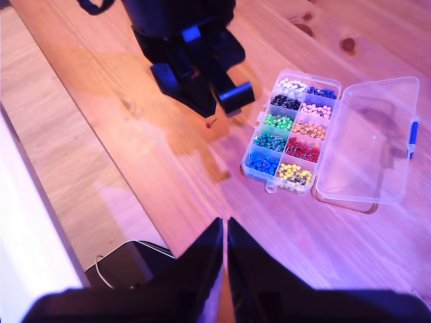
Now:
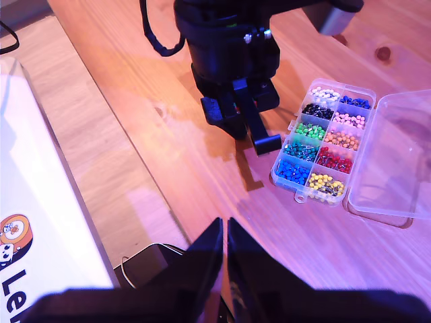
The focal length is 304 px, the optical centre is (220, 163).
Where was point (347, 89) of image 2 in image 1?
[313, 79]
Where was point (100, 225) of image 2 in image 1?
[72, 224]
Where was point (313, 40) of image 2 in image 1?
[280, 32]
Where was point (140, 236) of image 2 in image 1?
[114, 234]
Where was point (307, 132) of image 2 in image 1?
[276, 123]
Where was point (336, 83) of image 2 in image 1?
[303, 74]
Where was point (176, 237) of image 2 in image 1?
[152, 234]
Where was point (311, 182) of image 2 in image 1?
[280, 172]
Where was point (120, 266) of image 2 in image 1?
[94, 266]
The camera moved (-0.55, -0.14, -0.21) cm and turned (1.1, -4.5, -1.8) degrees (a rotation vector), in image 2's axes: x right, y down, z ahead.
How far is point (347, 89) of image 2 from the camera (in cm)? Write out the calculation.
Match in image 1: (313, 79)
Lens distortion: small
Without the rotation = (313, 79) rotated by (-1.1, 4.5, 1.8) degrees = (342, 86)
Shift in x = 342 - 347 = -5 px, too small to triangulate
Depth by eye ≈ 32.6 cm
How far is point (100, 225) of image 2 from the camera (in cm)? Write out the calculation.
Match in image 1: (72, 224)
Lens distortion: small
Without the rotation = (72, 224) rotated by (-1.1, 4.5, 1.8) degrees = (98, 224)
Shift in x = 98 - 100 = -2 px, too small to triangulate
Depth by eye ≈ 116.3 cm
